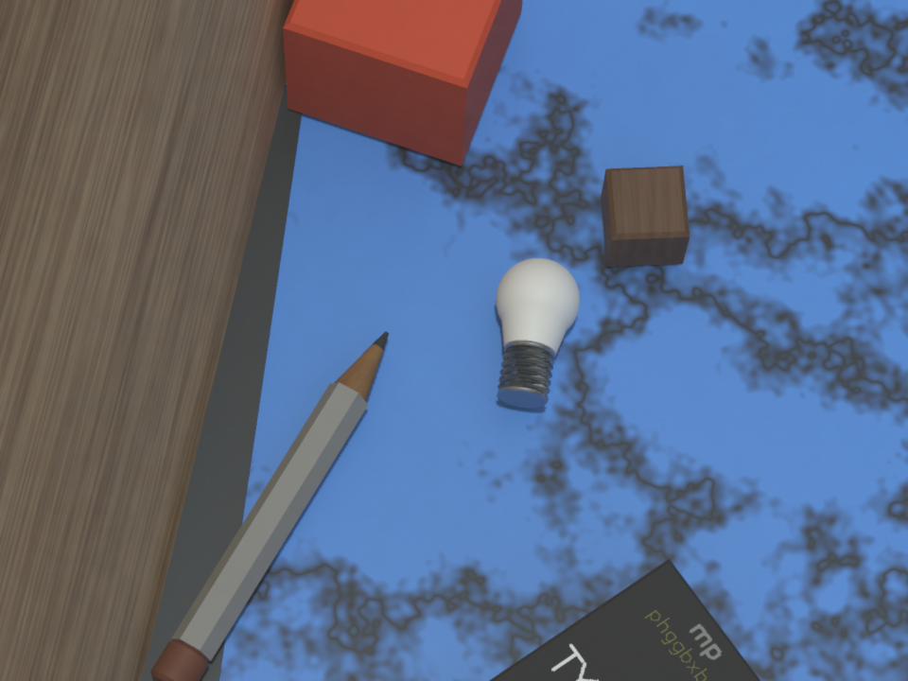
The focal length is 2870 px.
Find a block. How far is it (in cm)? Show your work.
Position in the image: (644, 216)
Edges: (643, 168), (647, 264)
Span in the image = √((647 - 643)² + (264 - 168)²) = 96 px
Physical span ≈ 2.3 cm
Distance = focal length · physical span / span in the image = 2870 · 2.3 / 96 = 68.8 cm
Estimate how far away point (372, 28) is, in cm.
64.1
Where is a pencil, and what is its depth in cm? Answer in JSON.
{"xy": [269, 522], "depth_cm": 63.4}
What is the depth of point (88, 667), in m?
0.55
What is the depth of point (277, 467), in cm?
64.4
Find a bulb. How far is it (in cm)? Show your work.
Position in the image: (533, 327)
Edges: (537, 258), (537, 407)
Span in the image = 407 - 258 = 149 px
Physical span ≈ 3.4 cm
Distance = focal length · physical span / span in the image = 2870 · 3.4 / 149 = 65.5 cm
